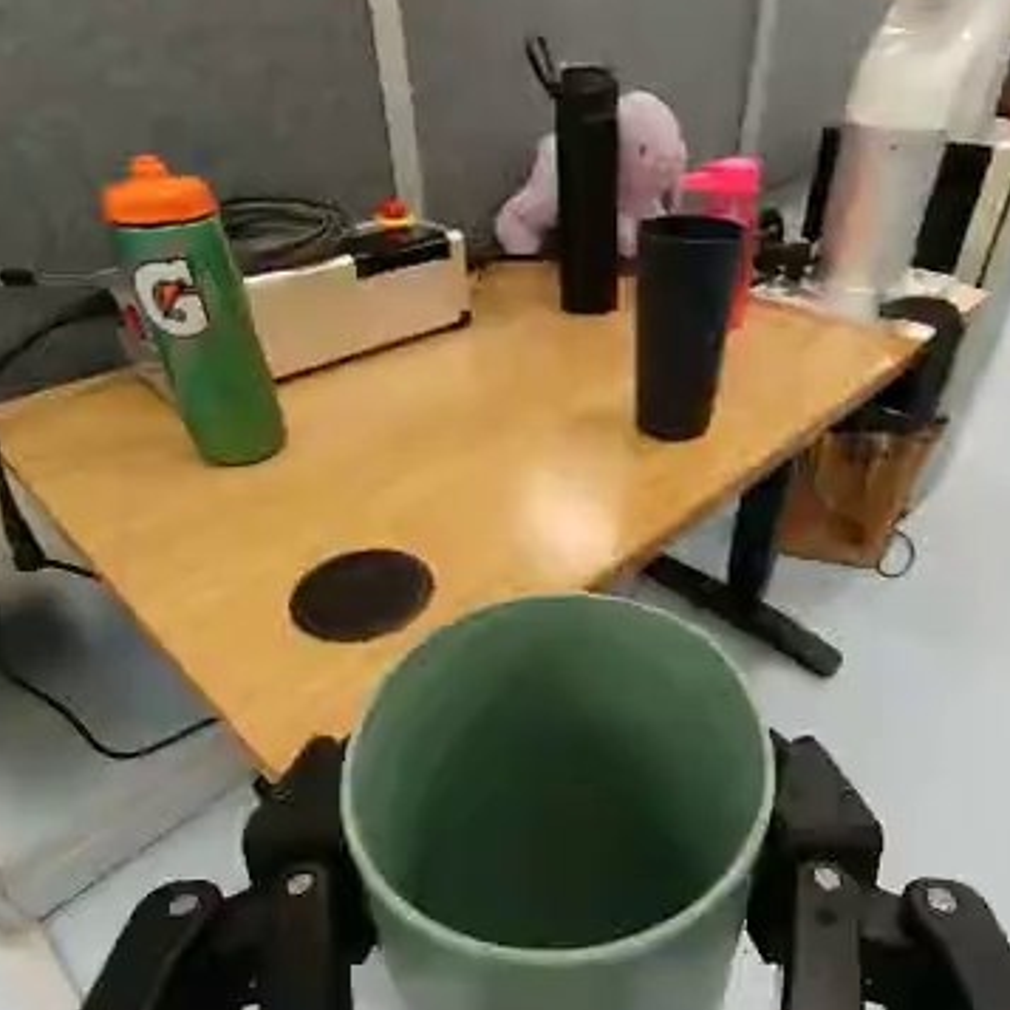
Trimming one side off the image so that the bottle @ (182, 287) stays in, which side goes, the right or left?
Answer:
Right.
If I want to set a napkin beside the orange cap @ (157, 196) on the side away from the black tumbler, which side of the orange cap @ (157, 196) is that in the image, left or right?
Answer:
Left.
After spinning the image a full circle, would the black tumbler lie right or left of centre?
Answer:
Right.
After a left-right flip of the image, is the plush toy to the left or right of the bottle @ (182, 287)?
Answer:
Left.
Looking through the back of a transparency of this image, is the orange cap @ (157, 196) on the right or left of the green cup?
Answer:
Right.
